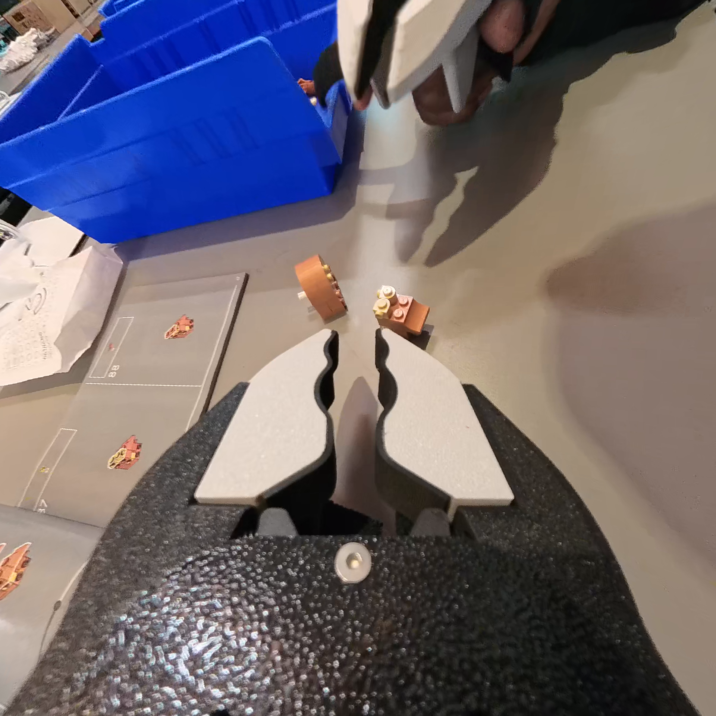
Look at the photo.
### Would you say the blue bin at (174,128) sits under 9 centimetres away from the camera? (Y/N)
N.

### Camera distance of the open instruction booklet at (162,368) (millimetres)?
219 millimetres.

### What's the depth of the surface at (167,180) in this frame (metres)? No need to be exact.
0.24 metres.

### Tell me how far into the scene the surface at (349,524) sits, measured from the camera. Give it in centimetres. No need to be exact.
14 centimetres.

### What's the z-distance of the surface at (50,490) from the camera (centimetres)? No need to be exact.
20 centimetres.

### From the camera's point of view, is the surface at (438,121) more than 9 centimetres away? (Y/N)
Y.

